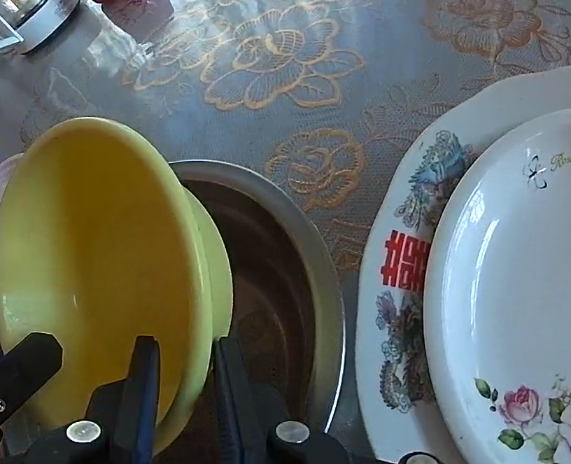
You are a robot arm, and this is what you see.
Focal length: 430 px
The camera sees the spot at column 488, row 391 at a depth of 13.0 centimetres.
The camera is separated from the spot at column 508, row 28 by 22.3 centimetres.
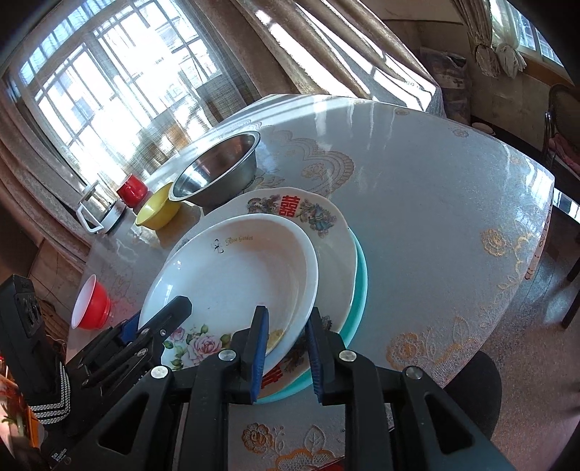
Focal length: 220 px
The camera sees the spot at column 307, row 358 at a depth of 11.3 centimetres.
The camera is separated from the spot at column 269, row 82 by 80.7 centimetres.
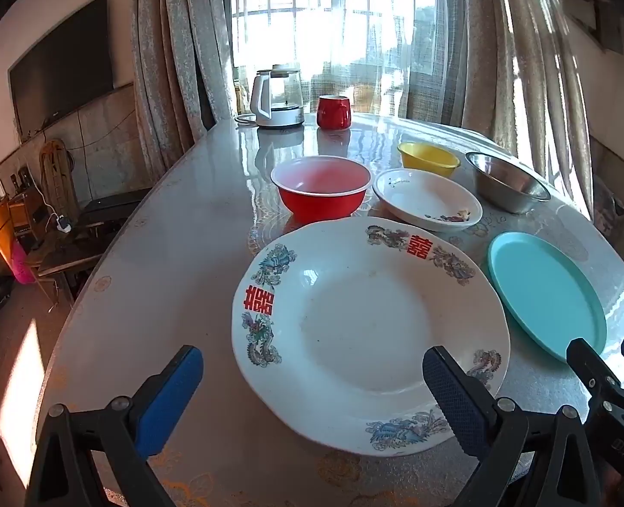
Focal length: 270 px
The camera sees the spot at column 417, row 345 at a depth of 17.4 centimetres.
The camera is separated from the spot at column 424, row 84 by 94.3 centimetres.
